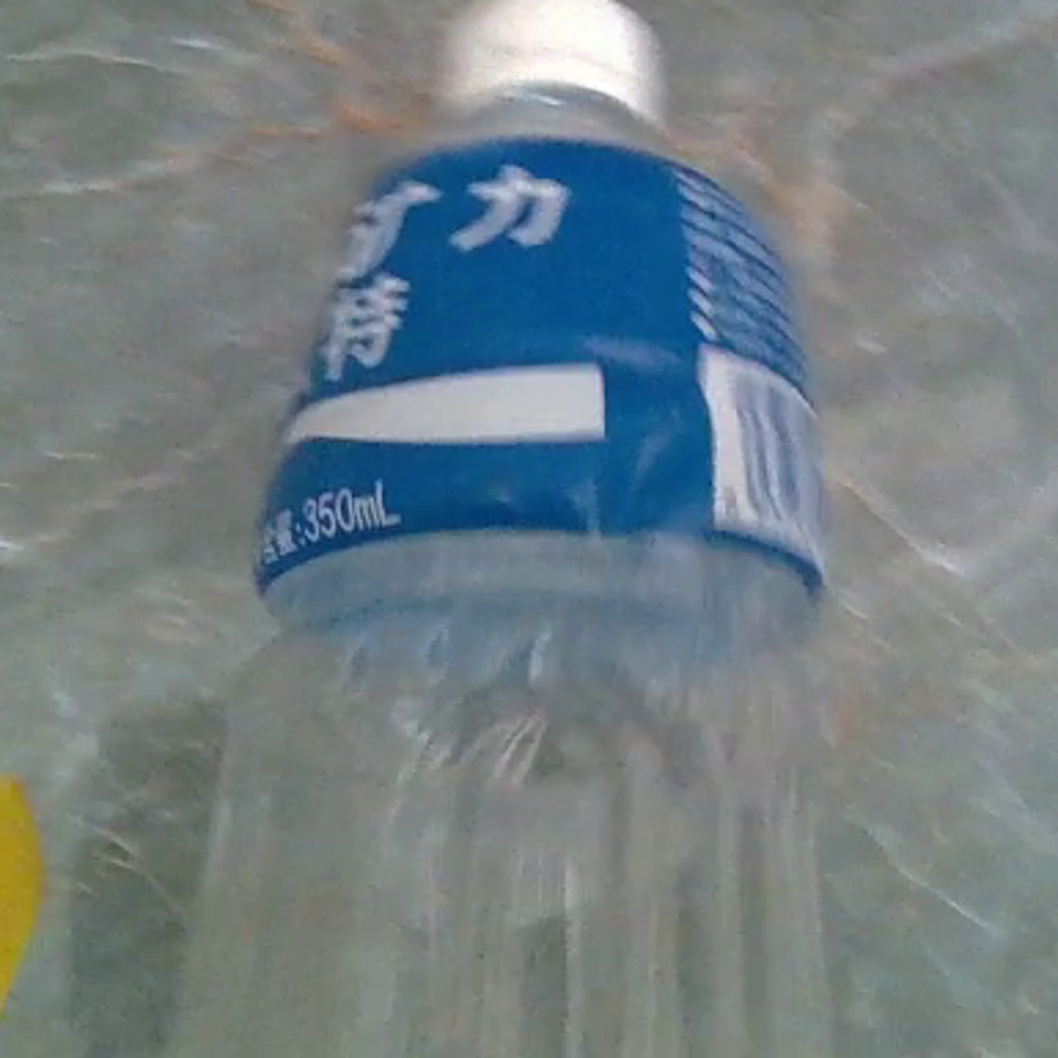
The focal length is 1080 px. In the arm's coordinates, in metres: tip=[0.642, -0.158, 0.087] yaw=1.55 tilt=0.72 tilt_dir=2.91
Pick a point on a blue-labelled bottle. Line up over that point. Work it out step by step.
Blue-labelled bottle: at (515, 831)
Spot straight below the gripper: (492, 755)
Error right in the picture ≈ 0.003 m
Error up in the picture ≈ -0.010 m
Picture right, in the arm's axes = (cos(yaw), sin(yaw)) = (cos(1.55), sin(1.55)) = (0.021, 1.000)
Picture up, in the arm's axes = (-sin(yaw), cos(yaw)) = (-1.000, 0.021)
Move = error right · picture right + error up · picture up = 0.003 · (0.021, 1.000) + (-0.010) · (-1.000, 0.021) = (0.010, 0.003) m
Target = tip + move = (0.642, -0.158) + (0.010, 0.003) = (0.652, -0.155) m
Distance to move = √(0.010² + 0.003²) = 0.010 m
Lined up to begin with (within 0.02 m)? 0.010 < 0.02, so yes
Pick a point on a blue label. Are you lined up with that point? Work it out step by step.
Blue label: at (556, 350)
Spot straight below the gripper: (492, 755)
Error right in the picture ≈ 0.001 m
Error up in the picture ≈ 0.042 m
Picture right, in the arm's axes = (cos(yaw), sin(yaw)) = (cos(1.55), sin(1.55)) = (0.021, 1.000)
Picture up, in the arm's axes = (-sin(yaw), cos(yaw)) = (-1.000, 0.021)
Move = error right · picture right + error up · picture up = 0.001 · (0.021, 1.000) + 0.042 · (-1.000, 0.021) = (-0.042, 0.002) m
Target = tip + move = (0.642, -0.158) + (-0.042, 0.002) = (0.600, -0.156) m
Distance to move = √((-0.042)² + 0.002²) = 0.042 m
Lined up (within 0.02 m)? 0.042 ≥ 0.02, so no
